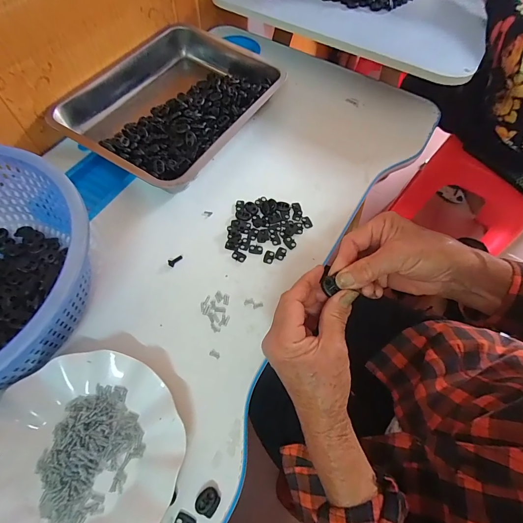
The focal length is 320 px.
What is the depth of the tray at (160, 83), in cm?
50.8
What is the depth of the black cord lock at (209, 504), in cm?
28.8
